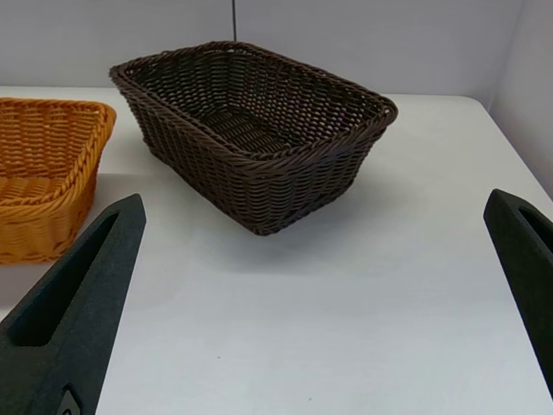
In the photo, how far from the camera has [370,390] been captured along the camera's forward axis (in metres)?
0.297

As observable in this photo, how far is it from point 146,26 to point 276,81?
0.231 m

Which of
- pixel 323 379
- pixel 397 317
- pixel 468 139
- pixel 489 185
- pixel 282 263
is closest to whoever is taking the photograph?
pixel 323 379

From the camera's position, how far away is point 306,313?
34.9 centimetres

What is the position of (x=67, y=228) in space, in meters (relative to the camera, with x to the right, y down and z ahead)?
(-0.172, 0.017, 0.364)

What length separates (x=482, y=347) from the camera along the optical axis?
32.3 cm

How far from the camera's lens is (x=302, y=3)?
0.610 metres

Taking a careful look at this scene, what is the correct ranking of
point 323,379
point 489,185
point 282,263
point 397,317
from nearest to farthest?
point 323,379, point 397,317, point 282,263, point 489,185

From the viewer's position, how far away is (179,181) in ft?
1.630

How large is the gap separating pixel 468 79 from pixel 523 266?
63.7 centimetres

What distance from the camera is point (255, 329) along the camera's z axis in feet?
1.105

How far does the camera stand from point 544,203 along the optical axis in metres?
0.462

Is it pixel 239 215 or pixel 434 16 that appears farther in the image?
pixel 434 16

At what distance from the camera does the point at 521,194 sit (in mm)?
473

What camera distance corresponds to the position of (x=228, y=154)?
36.4cm

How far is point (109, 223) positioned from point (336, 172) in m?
0.328

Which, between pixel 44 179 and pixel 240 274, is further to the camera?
pixel 44 179

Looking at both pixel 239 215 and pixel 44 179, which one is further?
pixel 44 179

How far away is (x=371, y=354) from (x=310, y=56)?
1.546 feet

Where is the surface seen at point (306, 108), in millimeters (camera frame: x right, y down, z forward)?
(35, -114, 521)

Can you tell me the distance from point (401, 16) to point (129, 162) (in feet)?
1.344

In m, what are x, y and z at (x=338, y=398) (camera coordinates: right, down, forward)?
(0.041, 0.127, 0.292)

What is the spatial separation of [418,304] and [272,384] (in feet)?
0.444
